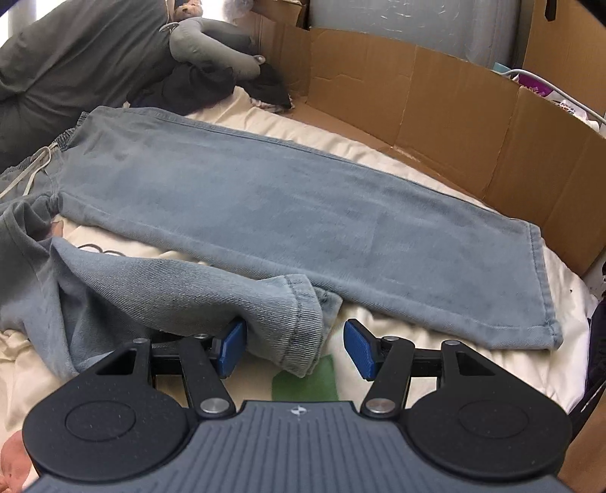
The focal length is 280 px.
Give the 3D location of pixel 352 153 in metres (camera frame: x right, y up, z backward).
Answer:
(0.085, 0.167, -0.423)

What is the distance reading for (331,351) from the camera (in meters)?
0.203

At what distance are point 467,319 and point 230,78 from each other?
608 millimetres

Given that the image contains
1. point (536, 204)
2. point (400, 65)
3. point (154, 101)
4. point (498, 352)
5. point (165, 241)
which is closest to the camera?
point (498, 352)

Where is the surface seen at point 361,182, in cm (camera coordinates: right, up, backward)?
(8.0, 9.7, -34.9)

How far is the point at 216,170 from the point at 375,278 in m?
0.248

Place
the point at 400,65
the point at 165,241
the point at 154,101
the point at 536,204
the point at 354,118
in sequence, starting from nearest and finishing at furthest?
1. the point at 165,241
2. the point at 536,204
3. the point at 400,65
4. the point at 154,101
5. the point at 354,118

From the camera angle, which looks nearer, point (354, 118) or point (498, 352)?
point (498, 352)

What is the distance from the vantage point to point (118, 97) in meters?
0.517

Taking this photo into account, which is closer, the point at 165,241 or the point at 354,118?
the point at 165,241

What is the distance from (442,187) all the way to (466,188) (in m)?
0.082

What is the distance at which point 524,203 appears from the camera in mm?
330

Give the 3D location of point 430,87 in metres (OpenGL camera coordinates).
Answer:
(0.230, 0.298, -0.388)

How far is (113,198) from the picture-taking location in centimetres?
30.3

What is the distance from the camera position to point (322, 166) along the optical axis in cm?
36.8

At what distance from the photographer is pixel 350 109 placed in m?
0.566

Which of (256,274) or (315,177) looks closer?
(256,274)

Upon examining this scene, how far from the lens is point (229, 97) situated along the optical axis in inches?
20.15

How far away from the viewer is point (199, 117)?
0.479 m

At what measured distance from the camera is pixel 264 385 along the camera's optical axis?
18.3 cm

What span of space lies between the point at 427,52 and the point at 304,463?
1.816ft

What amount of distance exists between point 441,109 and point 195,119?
456 mm

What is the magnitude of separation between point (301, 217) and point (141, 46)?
0.659 meters
